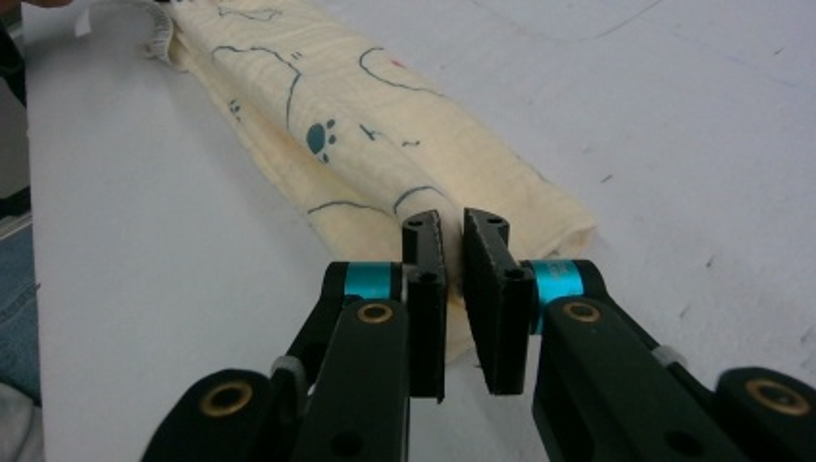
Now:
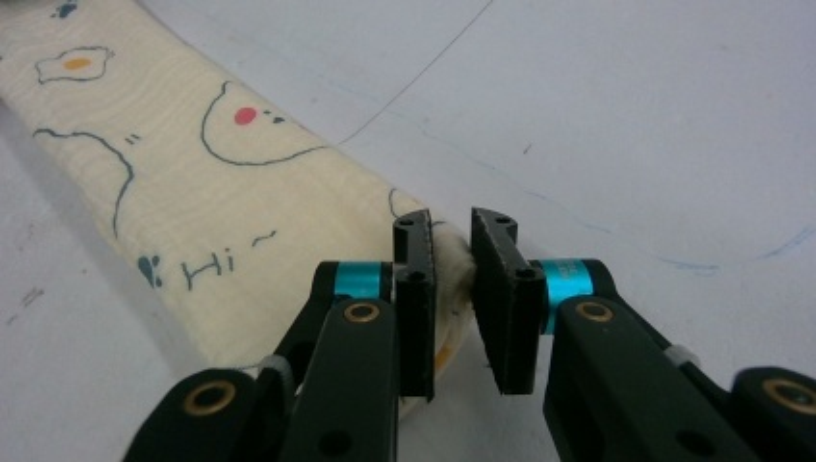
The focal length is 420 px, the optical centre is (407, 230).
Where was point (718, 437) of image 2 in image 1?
on the gripper
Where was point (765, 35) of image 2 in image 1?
out of view
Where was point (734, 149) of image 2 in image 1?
out of view
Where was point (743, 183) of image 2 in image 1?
out of view
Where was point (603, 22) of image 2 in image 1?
out of view
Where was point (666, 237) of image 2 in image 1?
out of view
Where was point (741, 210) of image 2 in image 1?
out of view
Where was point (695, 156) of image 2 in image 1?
out of view
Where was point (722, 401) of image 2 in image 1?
on the gripper
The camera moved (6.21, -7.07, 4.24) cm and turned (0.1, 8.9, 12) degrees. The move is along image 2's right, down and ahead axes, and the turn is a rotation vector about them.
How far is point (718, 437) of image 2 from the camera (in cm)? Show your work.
Match in image 1: it moves with the camera, so can't triangulate
Depth by eye ≈ 4.5 cm
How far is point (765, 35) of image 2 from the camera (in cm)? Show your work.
Match in image 1: out of view, so can't triangulate
Depth by eye ≈ 14.1 cm
